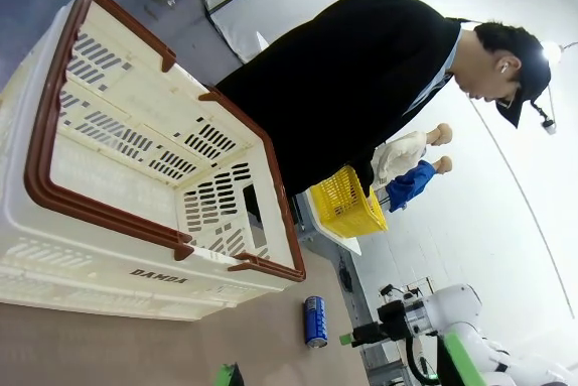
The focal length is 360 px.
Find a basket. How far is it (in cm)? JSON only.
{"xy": [132, 166], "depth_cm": 52.1}
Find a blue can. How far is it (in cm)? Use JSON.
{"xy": [315, 304], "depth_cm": 94.1}
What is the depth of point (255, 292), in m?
0.486
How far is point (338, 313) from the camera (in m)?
1.188
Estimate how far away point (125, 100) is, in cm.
39.4
